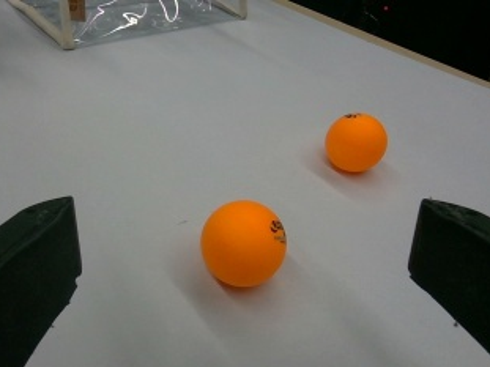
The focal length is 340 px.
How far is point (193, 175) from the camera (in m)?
0.226
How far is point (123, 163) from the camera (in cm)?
22.9
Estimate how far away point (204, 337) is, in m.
0.151
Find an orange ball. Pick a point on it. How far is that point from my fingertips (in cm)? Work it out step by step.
Where the fingertips would meet: at (242, 208), depth ~ 11.2 cm
Orange ball: at (241, 241), depth ~ 14.6 cm
Ahead = object depth - fingertip depth = 14.6 - 11.2 = 3.4 cm
Right of the fingertips ~ 0.2 cm
Down from the fingertips ~ 1.6 cm
Straight-line distance = sqrt(ahead**2 + right**2 + down**2) = sqrt(3.4**2 + 0.2**2 + 1.6**2) = 3.8 cm
